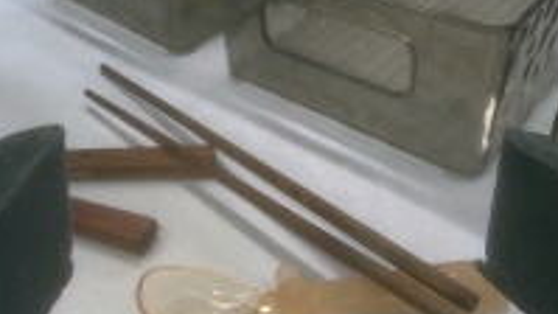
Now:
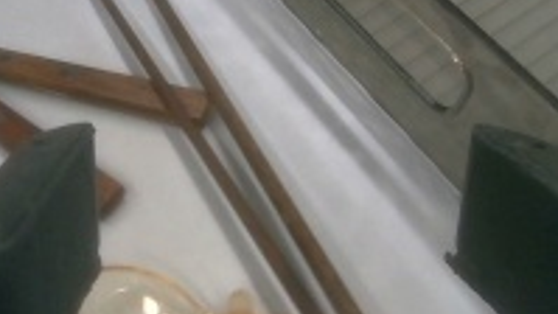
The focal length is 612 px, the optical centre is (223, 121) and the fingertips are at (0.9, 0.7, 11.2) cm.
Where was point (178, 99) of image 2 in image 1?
[188, 151]
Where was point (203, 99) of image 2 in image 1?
[208, 149]
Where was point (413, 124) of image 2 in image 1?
[383, 128]
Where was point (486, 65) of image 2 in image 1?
[422, 32]
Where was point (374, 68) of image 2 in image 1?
[337, 91]
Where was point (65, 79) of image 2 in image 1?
[86, 160]
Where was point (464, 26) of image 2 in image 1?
[396, 7]
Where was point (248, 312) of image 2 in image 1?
[296, 278]
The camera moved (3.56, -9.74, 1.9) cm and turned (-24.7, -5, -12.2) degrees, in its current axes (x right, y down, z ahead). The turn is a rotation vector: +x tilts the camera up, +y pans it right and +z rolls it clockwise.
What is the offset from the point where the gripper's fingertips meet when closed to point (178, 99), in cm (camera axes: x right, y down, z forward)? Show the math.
In image 1: (188, 151)
Lens distortion: small
With the camera's turn undone = (188, 151) rotated by (24.7, 5, 12.2) degrees = (265, -126)
Disparity in y = -126 - 99 = -225 px
Pixels from centre = -126 - 121 = -247 px
Depth = (focal length * move down - pixels from centre * move ahead) / disparity = (612 * (-9.74) - (-247) * 1.9) / (-225) = (-5960.88 - (-469.3)) / (-225) = -5491.58 / (-225) = 24.4 cm
Right of the camera = (x - centre x) * depth / focal length = (178 - 223) * 24.4 / 612 = -1.8 cm
Down from the camera = (y - centre y) * depth / focal length = (99 - 121) * 24.4 / 612 = -0.9 cm
Offset = (right, down, depth) - fingertips = (-1.8, -0.9, 24.4) - (0.9, 0.7, 11.2) = (-2.7, -1.6, 13.2) cm
Between the fingers? no
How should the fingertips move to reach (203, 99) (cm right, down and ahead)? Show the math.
In image 1: (208, 149)
Lens distortion: small
With the camera's turn undone = (208, 149) rotated by (24.7, 5, 12.2) degrees = (287, -124)
Disparity in y = -124 - 99 = -223 px
Pixels from centre = -124 - 121 = -245 px
Depth = (focal length * move down - pixels from centre * move ahead) / disparity = (612 * (-9.74) - (-245) * 1.9) / (-223) = (-5960.88 - (-465.5)) / (-223) = -5495.38 / (-223) = 24.6 cm
Right of the camera = (x - centre x) * depth / focal length = (203 - 223) * 24.6 / 612 = -0.8 cm
Down from the camera = (y - centre y) * depth / focal length = (99 - 121) * 24.6 / 612 = -0.9 cm
Offset = (right, down, depth) - fingertips = (-0.8, -0.9, 24.6) - (0.9, 0.7, 11.2) = (-1.7, -1.6, 13.4) cm
Between the fingers? no
